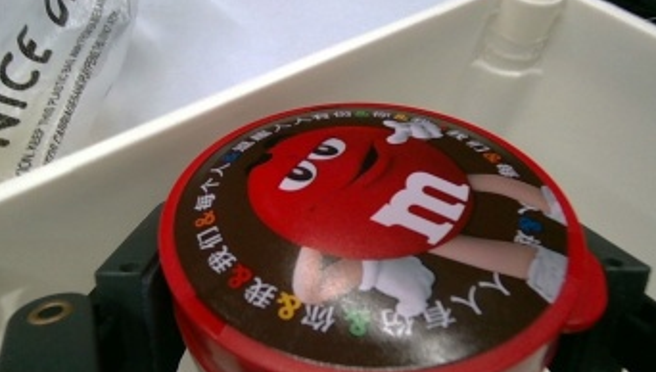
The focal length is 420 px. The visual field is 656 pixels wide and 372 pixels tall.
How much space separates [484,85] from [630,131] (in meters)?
0.045

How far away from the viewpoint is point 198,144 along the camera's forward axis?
9.5 centimetres

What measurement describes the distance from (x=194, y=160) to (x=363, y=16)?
0.685 feet

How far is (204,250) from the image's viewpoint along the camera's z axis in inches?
2.43

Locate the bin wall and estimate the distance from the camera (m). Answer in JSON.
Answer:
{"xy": [578, 83], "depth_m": 0.135}

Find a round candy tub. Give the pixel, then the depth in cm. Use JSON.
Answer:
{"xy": [374, 246], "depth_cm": 6.0}

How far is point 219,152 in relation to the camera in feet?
0.296

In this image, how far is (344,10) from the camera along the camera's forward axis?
26.8 centimetres

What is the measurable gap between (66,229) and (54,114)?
66 mm

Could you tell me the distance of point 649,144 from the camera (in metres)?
0.126

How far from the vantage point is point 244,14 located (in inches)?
10.28

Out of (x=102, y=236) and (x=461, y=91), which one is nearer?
(x=102, y=236)

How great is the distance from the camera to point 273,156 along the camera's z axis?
0.079 m

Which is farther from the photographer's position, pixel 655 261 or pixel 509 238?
pixel 655 261

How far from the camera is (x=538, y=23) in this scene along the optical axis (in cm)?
13.0

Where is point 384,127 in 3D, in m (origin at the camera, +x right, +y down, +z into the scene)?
(0.012, -0.012, 0.088)

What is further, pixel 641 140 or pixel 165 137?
pixel 641 140

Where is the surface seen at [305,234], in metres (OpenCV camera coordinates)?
(-0.003, 0.007, 0.061)

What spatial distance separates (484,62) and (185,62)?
0.161m
